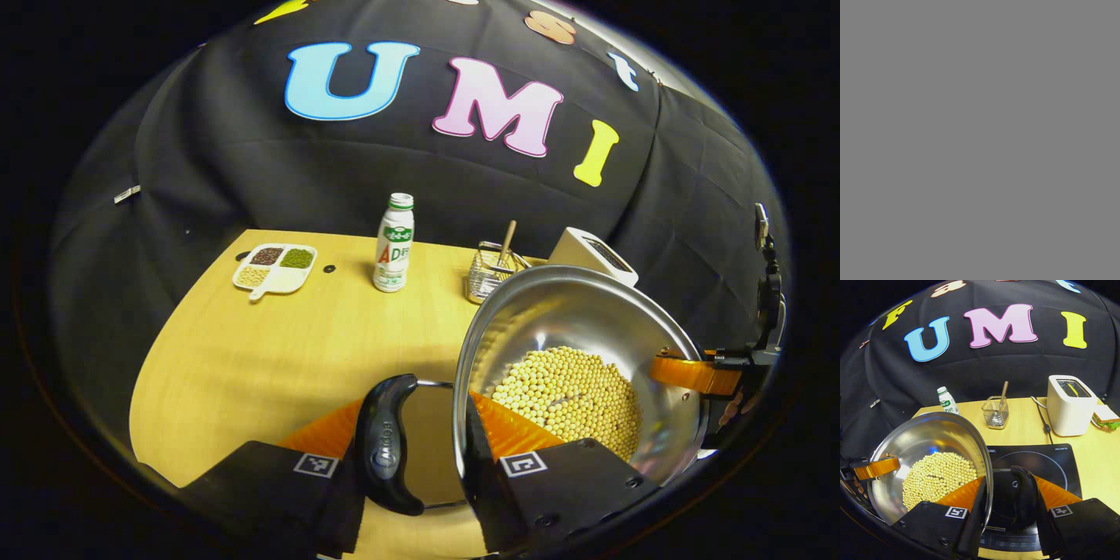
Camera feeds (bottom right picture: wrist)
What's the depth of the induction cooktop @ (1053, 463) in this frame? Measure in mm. 241 millimeters.
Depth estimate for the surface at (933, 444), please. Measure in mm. 234 millimeters.
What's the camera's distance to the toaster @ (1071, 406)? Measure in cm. 26.1 centimeters.
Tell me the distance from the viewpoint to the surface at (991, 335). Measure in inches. 20.1 inches.
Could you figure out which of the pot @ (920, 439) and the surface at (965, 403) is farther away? The surface at (965, 403).
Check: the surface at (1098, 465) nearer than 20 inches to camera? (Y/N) Y.
